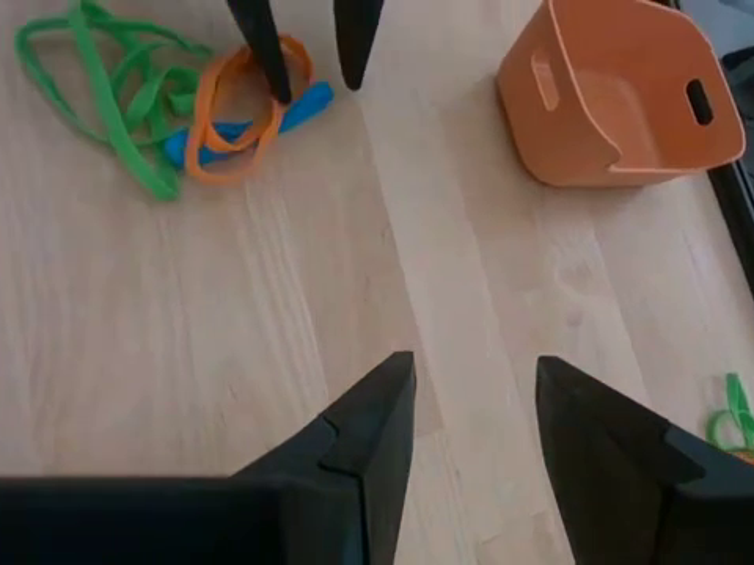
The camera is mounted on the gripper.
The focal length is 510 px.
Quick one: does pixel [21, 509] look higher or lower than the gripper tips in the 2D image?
Pixel [21, 509] is lower in the 2D image.
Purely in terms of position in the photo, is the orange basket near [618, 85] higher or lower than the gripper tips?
The orange basket near [618, 85] is higher in the photo.
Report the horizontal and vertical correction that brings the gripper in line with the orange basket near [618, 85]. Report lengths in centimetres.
Roughly 12.4 centimeters to the right and 6.2 centimeters up.
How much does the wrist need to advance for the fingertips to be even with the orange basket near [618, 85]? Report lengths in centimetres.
Around 29.6 centimeters to go.
